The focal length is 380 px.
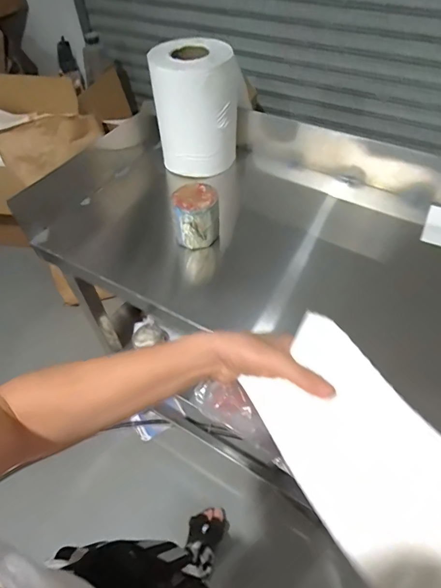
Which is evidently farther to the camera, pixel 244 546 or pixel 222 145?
pixel 244 546

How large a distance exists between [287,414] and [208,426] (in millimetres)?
1118

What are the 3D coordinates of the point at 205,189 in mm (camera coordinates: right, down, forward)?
(-27, -192, 693)

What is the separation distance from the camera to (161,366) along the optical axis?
1.198 ft

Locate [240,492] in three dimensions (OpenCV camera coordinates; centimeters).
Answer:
(7.0, 69.2, 131.5)

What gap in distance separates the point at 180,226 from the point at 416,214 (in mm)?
567

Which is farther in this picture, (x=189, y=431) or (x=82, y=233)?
(x=189, y=431)

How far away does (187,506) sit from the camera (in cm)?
132.2

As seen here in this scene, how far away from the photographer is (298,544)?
1.24 meters

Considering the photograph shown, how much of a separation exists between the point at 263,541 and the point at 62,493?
706mm

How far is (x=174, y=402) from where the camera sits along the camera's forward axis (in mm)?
1414

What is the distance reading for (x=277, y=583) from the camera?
121.9 centimetres

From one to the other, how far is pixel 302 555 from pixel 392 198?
114.8 cm

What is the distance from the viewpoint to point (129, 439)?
4.586 feet

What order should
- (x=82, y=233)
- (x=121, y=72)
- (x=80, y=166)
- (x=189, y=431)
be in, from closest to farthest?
1. (x=80, y=166)
2. (x=82, y=233)
3. (x=189, y=431)
4. (x=121, y=72)

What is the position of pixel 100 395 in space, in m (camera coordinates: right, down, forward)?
(-0.112, 0.096, 0.354)

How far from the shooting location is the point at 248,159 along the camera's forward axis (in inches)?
38.14

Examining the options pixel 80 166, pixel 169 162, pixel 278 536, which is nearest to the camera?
pixel 80 166

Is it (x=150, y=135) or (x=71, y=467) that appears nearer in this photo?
(x=150, y=135)

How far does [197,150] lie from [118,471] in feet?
3.75

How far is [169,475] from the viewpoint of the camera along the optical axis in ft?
4.52

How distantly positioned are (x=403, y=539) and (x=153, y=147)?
944 mm

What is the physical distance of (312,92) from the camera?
6.240 feet
